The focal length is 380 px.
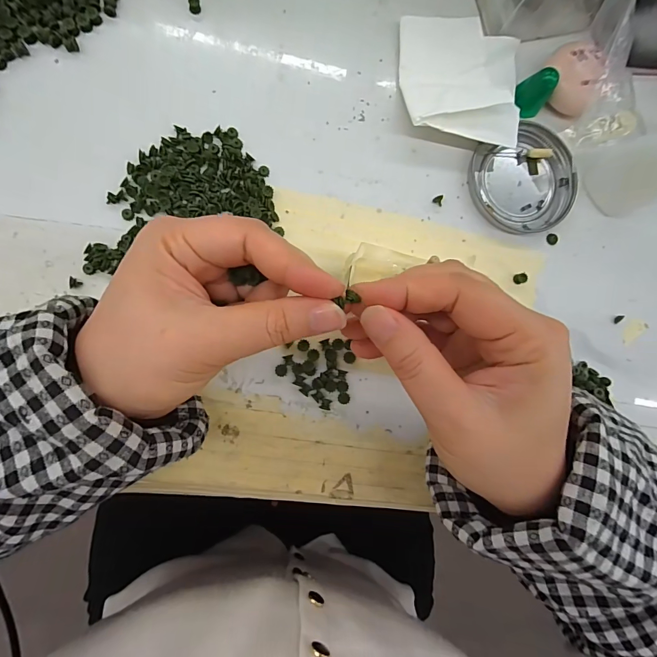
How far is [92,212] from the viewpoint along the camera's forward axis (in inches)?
9.20

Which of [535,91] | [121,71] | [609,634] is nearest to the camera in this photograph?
[609,634]

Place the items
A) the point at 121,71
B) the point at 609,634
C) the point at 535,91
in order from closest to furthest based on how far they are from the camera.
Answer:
the point at 609,634, the point at 121,71, the point at 535,91

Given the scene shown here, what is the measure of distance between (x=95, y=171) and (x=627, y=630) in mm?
399

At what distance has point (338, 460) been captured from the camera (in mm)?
248

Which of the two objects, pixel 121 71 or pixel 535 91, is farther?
pixel 535 91

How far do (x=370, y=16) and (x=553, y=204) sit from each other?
18.9 centimetres

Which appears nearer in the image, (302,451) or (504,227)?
(302,451)

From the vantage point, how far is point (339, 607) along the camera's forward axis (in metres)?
0.231

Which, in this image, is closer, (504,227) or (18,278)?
(18,278)

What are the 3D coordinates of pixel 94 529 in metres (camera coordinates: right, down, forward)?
(-0.263, 0.226, 0.424)

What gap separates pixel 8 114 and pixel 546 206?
36.0cm

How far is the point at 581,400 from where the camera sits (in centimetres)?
17.4

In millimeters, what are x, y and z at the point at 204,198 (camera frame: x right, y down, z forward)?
(-79, -82, 239)

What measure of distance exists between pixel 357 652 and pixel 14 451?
195mm

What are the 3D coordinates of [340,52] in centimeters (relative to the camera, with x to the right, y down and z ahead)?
(0.8, -19.2, 26.3)

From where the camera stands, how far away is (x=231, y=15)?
253mm

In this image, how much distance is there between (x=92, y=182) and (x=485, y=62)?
276 millimetres

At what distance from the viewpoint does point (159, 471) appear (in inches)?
8.88

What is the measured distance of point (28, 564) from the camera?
0.369m

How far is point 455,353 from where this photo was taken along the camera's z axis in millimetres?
189

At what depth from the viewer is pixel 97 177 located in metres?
0.230

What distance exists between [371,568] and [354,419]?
0.234 metres
